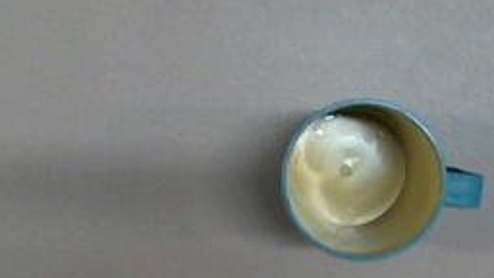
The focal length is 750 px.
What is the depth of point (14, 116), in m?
0.451
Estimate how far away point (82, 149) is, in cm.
45.5
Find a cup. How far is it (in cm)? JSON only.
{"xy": [367, 182], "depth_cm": 46.0}
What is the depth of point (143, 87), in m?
0.450
